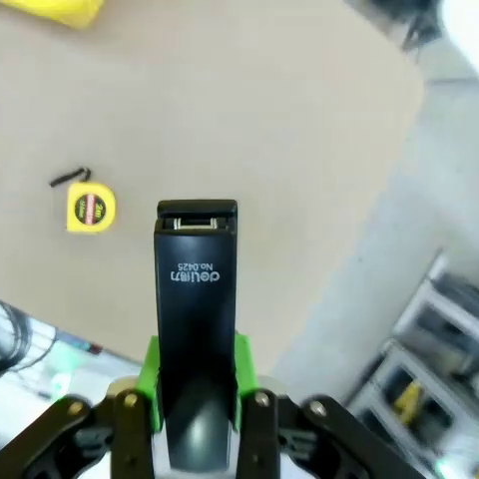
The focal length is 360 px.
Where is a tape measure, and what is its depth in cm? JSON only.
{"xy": [91, 209], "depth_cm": 41.7}
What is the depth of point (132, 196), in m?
0.44
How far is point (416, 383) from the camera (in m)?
1.61
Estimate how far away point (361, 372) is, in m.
1.86
